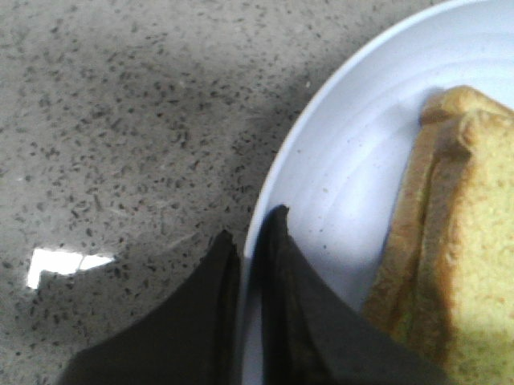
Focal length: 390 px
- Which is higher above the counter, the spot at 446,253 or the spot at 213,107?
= spot at 446,253
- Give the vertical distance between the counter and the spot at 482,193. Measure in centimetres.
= 2.4
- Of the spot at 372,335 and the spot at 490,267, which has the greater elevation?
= spot at 372,335
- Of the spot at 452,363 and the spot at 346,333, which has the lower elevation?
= spot at 452,363
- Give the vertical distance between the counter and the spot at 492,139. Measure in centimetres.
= 2.4
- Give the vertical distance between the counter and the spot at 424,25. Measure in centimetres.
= 1.7
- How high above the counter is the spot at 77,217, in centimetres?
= 0.0
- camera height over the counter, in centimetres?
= 14.3
